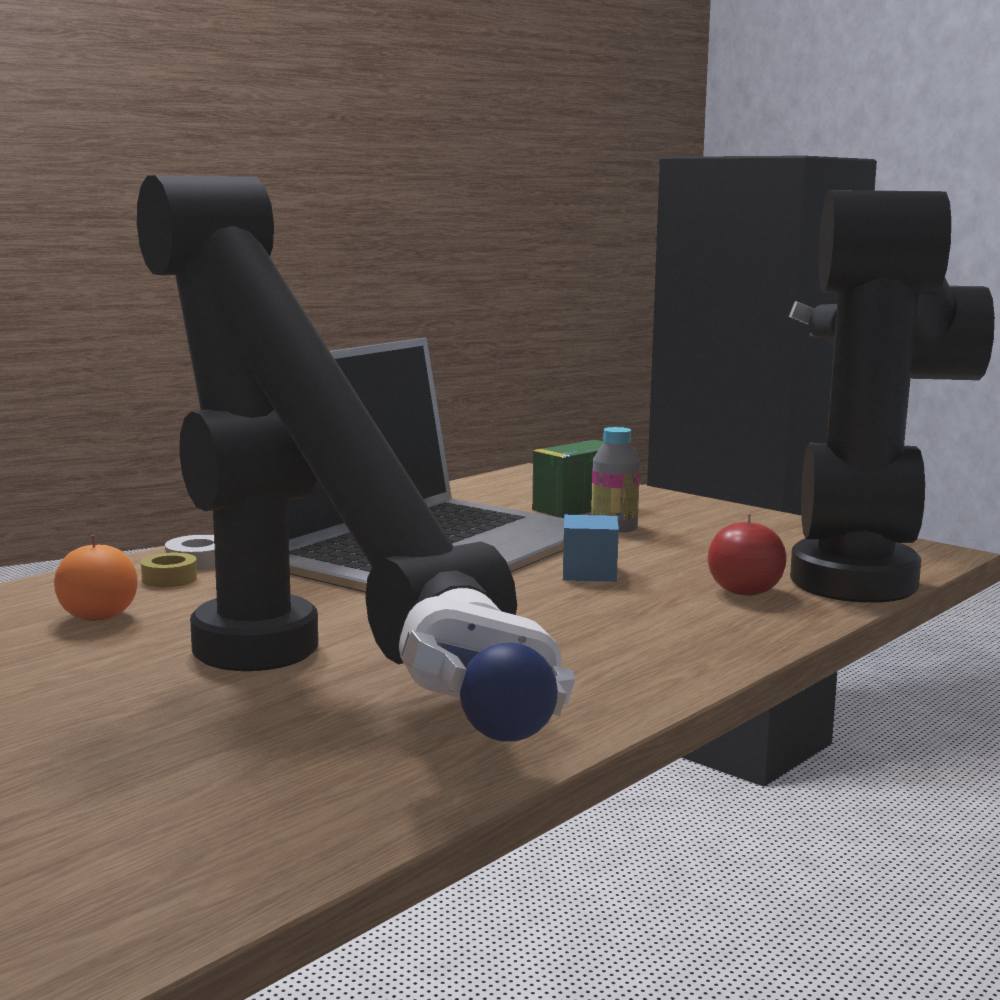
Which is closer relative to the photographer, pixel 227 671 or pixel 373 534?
pixel 373 534

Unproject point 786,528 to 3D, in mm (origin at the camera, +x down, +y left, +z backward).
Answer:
(32, -321, -1443)

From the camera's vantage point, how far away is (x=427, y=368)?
149.2cm

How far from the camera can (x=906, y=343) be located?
115.2 centimetres

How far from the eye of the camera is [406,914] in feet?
7.017

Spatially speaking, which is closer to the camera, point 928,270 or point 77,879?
point 77,879

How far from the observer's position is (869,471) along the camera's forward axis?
1177 mm

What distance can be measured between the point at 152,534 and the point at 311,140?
1405 mm

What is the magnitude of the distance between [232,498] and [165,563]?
29.9 centimetres

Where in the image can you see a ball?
[509,692]

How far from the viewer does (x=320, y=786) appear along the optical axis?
812mm

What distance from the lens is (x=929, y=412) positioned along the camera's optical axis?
13.876 feet

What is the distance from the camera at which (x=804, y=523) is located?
1237mm

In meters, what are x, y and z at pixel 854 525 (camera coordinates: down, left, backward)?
(0.023, -0.326, -1.187)

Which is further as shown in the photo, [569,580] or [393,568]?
[569,580]

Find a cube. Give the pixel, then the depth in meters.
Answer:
(590,548), 1.234 meters

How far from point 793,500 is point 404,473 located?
5.449 feet

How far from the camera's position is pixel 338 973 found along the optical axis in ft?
6.485

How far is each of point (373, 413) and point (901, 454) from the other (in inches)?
21.96
